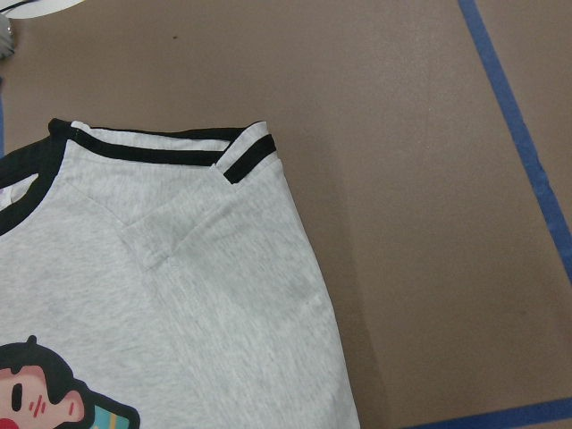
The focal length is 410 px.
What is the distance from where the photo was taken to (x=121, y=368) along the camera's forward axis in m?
0.294

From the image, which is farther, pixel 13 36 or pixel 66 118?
pixel 13 36

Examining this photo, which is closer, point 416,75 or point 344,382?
point 344,382

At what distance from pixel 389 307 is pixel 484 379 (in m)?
0.065

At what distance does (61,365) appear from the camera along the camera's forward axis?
308 millimetres

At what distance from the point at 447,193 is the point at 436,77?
8.2cm

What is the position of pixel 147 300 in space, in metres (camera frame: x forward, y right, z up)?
(0.299, -0.101, -0.063)

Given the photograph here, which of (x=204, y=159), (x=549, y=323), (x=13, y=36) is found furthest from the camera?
(x=13, y=36)

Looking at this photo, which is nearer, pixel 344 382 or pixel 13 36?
pixel 344 382

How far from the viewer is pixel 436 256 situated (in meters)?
0.255

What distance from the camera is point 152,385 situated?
28.5 centimetres

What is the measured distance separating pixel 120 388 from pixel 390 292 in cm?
19.9

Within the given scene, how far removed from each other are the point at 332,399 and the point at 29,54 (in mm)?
399

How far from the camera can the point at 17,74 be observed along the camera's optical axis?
0.384m

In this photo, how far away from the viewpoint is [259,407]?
10.20 inches

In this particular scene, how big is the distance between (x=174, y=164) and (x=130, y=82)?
0.092m

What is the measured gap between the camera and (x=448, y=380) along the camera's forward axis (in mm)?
239

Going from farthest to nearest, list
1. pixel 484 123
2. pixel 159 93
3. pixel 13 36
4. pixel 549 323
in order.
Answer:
pixel 13 36 → pixel 159 93 → pixel 484 123 → pixel 549 323

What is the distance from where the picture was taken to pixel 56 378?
1.005 ft

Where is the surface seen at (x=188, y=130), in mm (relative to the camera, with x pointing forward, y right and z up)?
(324, -78, 65)

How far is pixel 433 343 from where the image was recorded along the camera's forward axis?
9.65 inches

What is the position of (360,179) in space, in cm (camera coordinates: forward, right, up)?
(27.9, 5.0, 2.3)

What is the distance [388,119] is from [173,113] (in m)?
0.168
